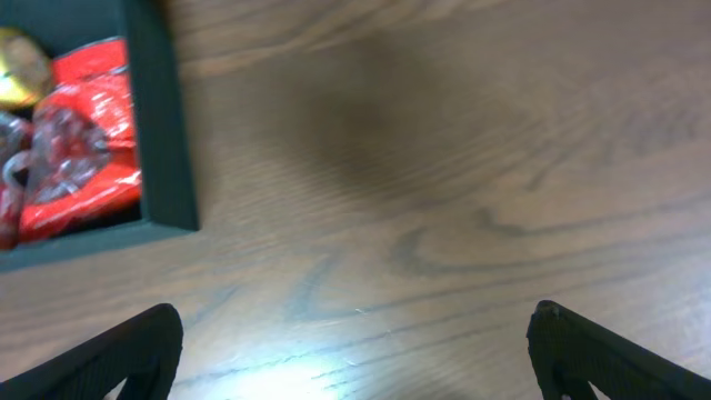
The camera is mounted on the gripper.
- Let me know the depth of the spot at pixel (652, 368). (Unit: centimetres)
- Roughly 6 cm.
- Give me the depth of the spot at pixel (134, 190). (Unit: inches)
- Somewhere near 10 in.
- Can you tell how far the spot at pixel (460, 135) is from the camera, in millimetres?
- The depth is 318 mm.
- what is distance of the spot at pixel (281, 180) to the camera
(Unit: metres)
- Estimated at 0.30 m.
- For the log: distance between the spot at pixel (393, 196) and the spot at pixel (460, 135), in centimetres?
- Roughly 8 cm.
